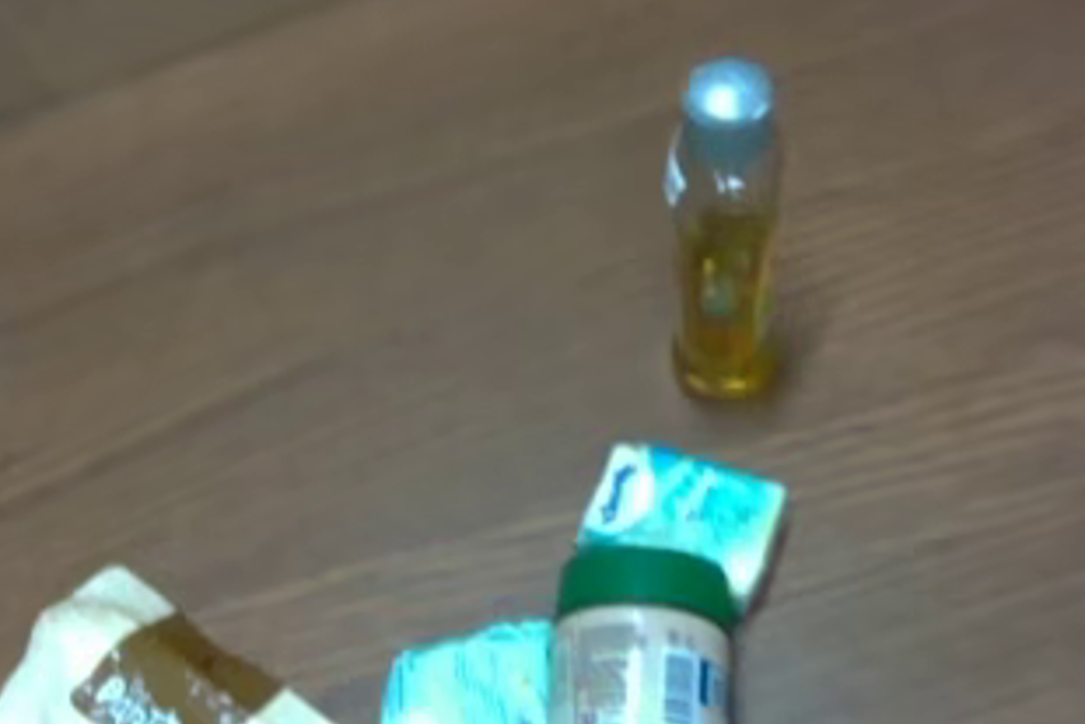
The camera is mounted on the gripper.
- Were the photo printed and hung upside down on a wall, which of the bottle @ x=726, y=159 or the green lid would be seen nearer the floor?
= the bottle
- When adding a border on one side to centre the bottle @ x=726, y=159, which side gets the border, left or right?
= right
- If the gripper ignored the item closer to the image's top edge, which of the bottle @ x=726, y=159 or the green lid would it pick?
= the green lid
